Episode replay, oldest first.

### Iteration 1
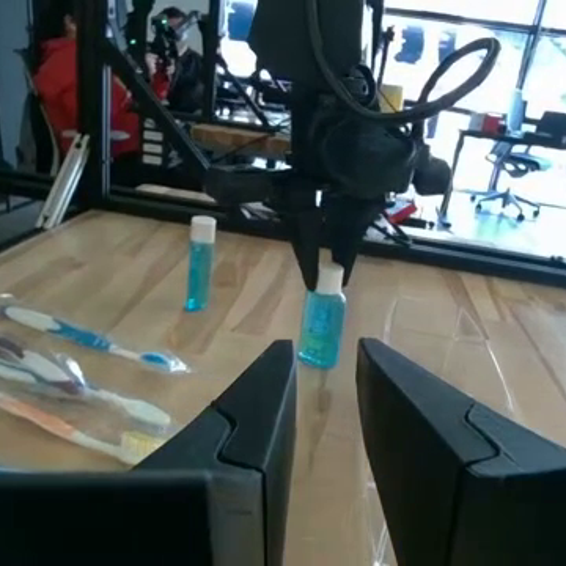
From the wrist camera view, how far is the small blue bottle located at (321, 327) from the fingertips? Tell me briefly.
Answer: approx 31.4 cm

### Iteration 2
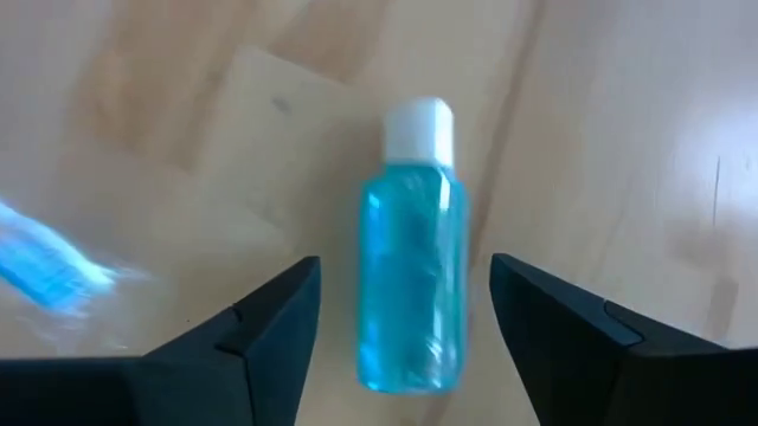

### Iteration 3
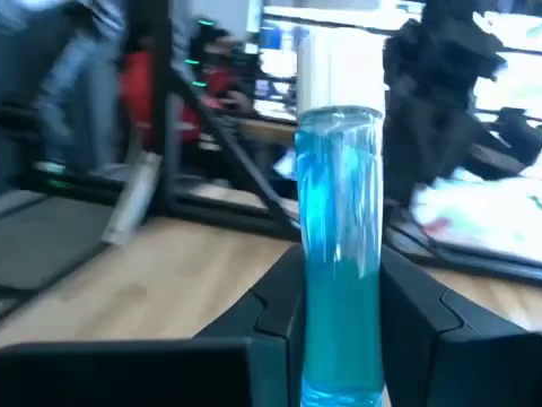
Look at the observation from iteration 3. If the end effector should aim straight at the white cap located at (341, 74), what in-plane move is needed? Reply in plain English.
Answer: 0.2 cm to the left and 5.3 cm up, then it's aligned.
